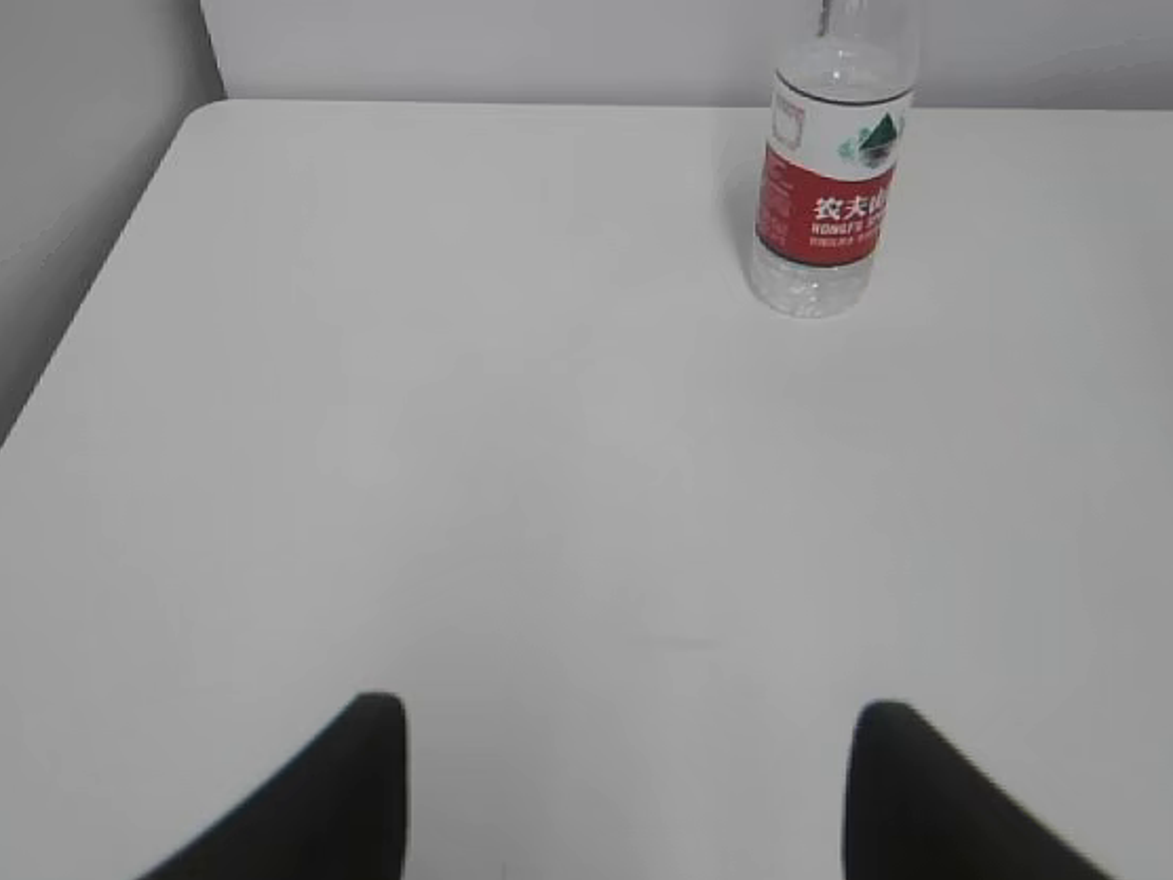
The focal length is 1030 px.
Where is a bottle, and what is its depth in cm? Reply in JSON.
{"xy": [844, 85], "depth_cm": 45.3}
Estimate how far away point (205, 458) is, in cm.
47.5
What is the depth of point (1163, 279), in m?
0.57
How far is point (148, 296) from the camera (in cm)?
56.1
